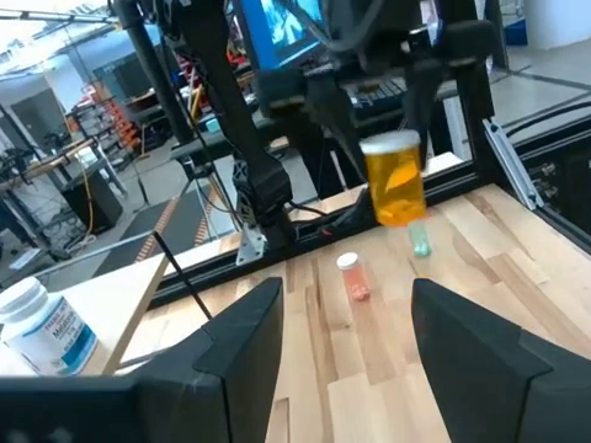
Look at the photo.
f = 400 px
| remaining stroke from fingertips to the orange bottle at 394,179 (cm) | 20.0 |
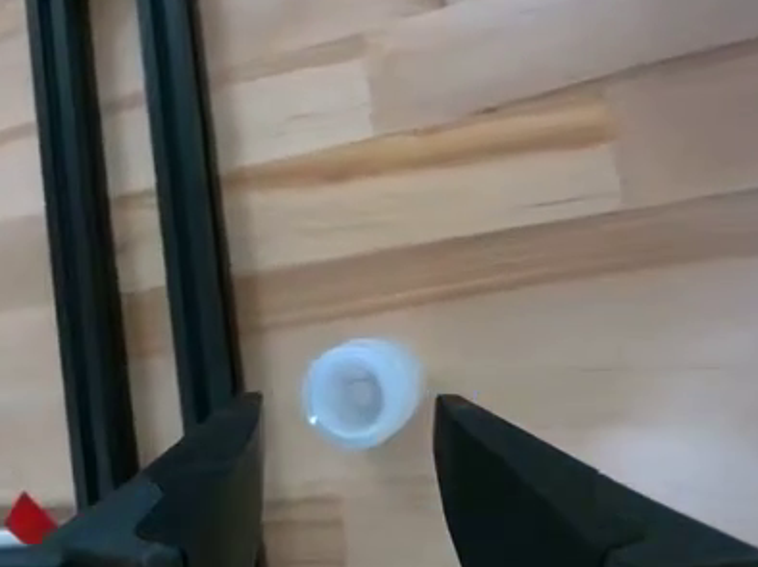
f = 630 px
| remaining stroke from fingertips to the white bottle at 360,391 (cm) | 7.4 |
